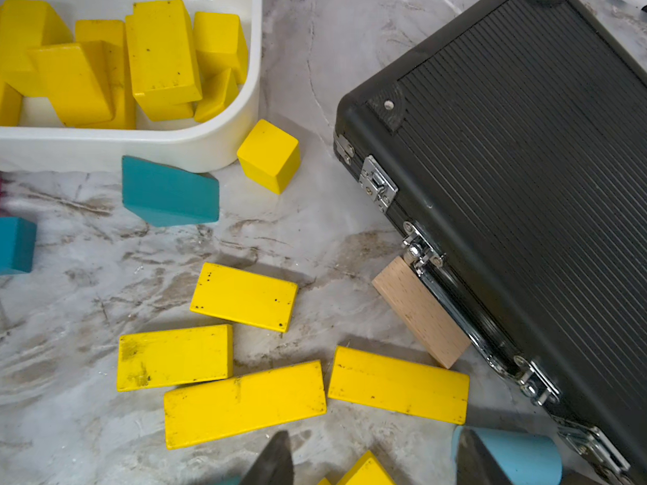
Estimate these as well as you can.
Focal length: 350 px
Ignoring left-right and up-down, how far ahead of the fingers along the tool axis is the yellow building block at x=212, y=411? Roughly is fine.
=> Approximately 8 cm.
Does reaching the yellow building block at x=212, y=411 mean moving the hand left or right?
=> Left.
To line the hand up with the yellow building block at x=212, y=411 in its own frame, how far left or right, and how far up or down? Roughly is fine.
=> Left: 10 cm, then down: 8 cm.
